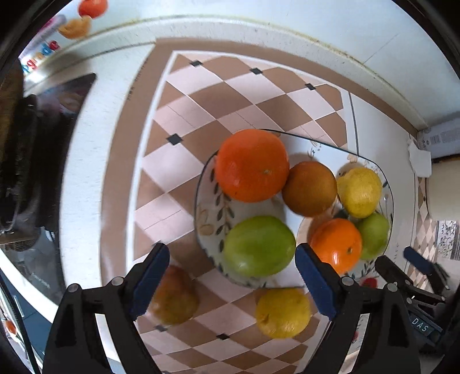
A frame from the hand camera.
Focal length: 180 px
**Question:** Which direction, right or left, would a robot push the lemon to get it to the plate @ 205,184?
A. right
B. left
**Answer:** B

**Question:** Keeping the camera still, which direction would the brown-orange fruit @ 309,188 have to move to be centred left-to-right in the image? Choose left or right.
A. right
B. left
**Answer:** B

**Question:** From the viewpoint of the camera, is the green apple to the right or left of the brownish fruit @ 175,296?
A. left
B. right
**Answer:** B

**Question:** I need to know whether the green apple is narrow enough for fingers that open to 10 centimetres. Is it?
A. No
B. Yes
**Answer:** B

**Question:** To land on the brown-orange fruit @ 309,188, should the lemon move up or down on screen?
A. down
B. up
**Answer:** B

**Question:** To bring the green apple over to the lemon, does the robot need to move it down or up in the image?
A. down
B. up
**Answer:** A

